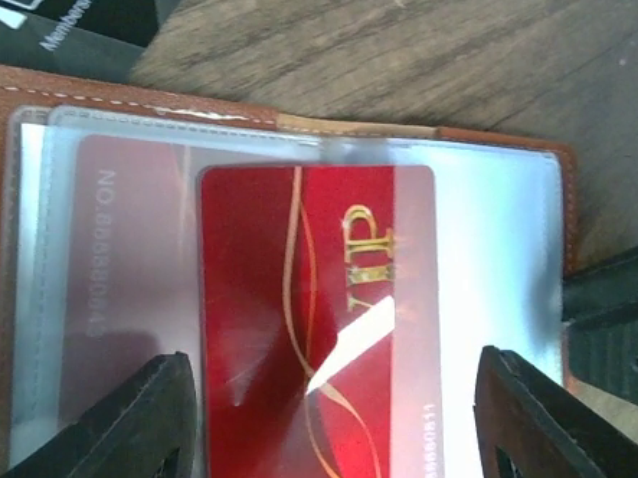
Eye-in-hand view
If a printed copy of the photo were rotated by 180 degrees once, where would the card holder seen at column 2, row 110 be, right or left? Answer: Right.
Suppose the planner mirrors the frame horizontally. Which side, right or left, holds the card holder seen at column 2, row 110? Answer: Right.
